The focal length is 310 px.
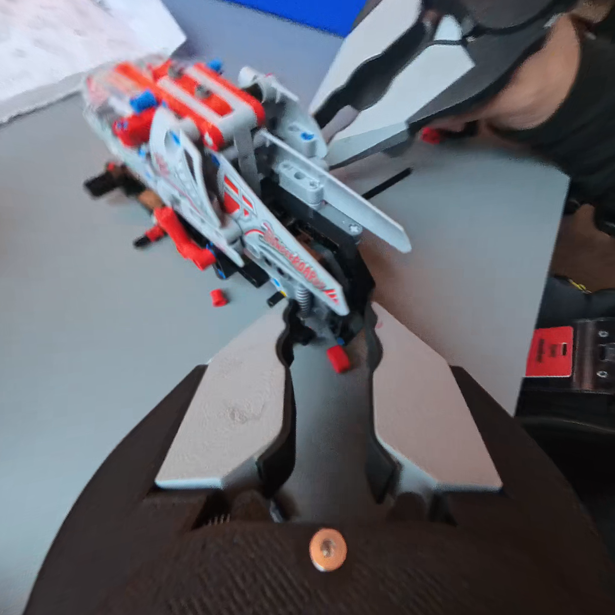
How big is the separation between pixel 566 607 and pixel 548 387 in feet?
0.83

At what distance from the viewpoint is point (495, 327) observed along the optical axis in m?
0.19

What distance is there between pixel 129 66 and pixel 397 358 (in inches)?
6.57

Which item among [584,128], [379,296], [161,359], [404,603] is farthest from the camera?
[584,128]

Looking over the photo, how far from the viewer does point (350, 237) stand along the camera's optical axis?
0.424ft

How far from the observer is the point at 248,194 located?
4.67 inches

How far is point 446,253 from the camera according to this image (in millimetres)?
217

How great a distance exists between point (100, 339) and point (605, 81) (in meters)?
0.36

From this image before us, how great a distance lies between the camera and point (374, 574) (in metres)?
0.04

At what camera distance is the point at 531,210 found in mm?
242

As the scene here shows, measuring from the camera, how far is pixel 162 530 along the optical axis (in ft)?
0.18

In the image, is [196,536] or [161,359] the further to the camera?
[161,359]

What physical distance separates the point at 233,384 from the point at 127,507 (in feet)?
0.12

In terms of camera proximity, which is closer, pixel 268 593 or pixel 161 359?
pixel 268 593

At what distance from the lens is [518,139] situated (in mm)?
248

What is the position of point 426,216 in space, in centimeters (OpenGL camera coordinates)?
(9.0, 6.7, -23.2)

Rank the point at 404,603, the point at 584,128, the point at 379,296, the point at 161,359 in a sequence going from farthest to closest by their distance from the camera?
1. the point at 584,128
2. the point at 379,296
3. the point at 161,359
4. the point at 404,603

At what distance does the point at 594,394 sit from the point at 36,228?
387 mm

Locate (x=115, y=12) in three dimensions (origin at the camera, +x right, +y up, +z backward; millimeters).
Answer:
(-165, 255, -309)

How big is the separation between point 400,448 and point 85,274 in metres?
0.20

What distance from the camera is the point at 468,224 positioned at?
0.23 metres

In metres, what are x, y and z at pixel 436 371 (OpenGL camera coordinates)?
(0.038, -0.019, -0.087)
